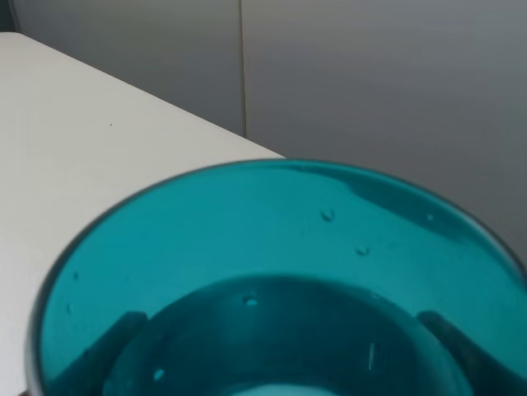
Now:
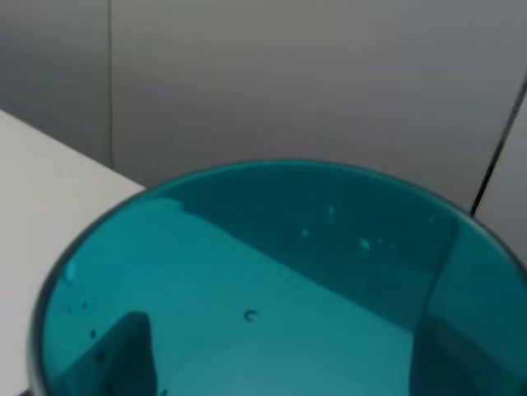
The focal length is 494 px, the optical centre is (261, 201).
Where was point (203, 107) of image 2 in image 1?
[351, 60]
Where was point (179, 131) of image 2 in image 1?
[318, 95]
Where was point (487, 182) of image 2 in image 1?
out of view
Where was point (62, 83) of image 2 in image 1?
[184, 52]
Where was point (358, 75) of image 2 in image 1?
out of view
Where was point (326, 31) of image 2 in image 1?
out of view
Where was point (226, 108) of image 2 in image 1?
[383, 57]
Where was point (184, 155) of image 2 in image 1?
[324, 124]
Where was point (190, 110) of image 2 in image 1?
[334, 66]
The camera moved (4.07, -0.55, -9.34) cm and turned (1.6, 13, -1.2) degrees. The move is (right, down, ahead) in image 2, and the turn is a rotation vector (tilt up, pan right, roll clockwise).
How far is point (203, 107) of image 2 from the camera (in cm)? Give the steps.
In image 1: (351, 60)
Lens distortion: small
With the camera's turn undone = (351, 60) rotated by (-1.6, -13, 1.2) degrees = (240, 78)
Shift in x = 240 - 203 = 37 px
Pixels from centre = 240 - 261 = -21 px
Depth = (focal length * move right - pixels from centre * move ahead) / shift = (494 * 4.07 - (-21) * (-9.34)) / 37 = (2010.58 - 196.14) / 37 = 1814.44 / 37 = 49.0 cm
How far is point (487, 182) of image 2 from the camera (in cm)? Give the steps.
In image 1: out of view, so can't triangulate
Estimated depth ~ 39.5 cm
